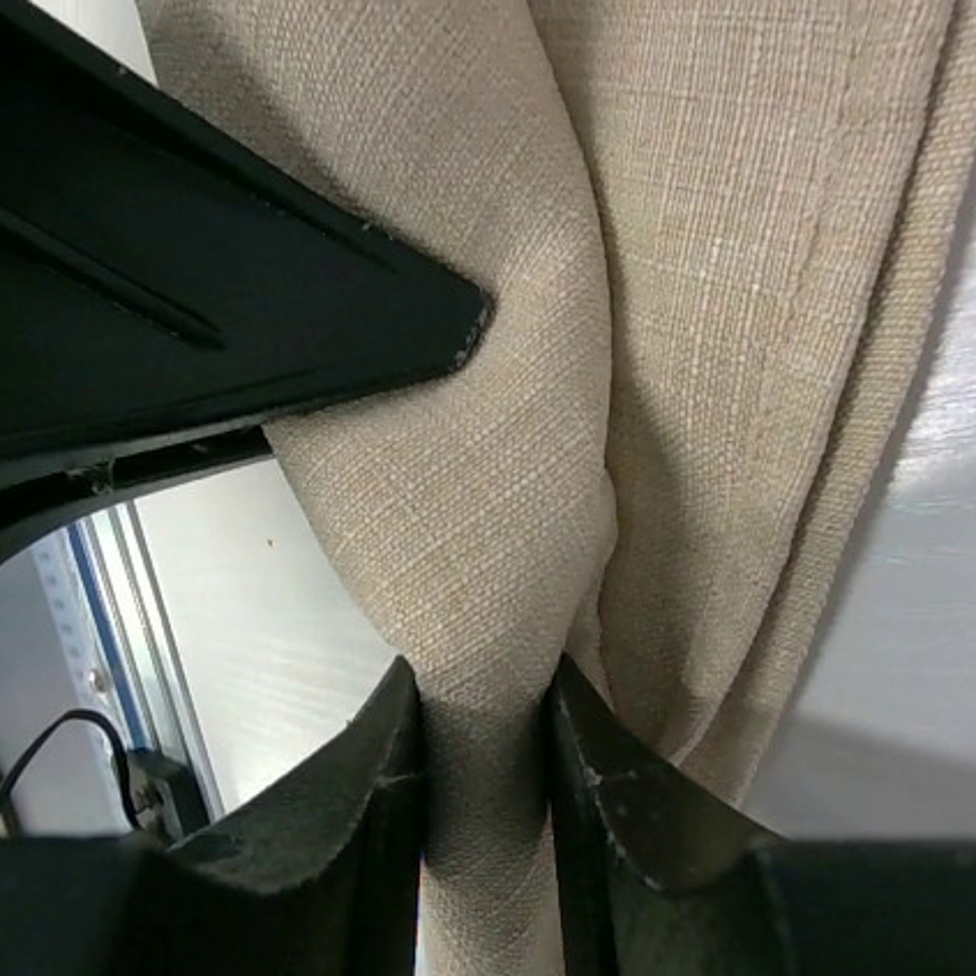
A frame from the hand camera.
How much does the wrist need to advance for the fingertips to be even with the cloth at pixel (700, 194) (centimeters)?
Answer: about 2.7 cm
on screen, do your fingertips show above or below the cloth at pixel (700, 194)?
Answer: below
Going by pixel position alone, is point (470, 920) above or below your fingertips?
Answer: below
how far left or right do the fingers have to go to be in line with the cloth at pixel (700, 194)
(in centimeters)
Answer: 2.8 cm right
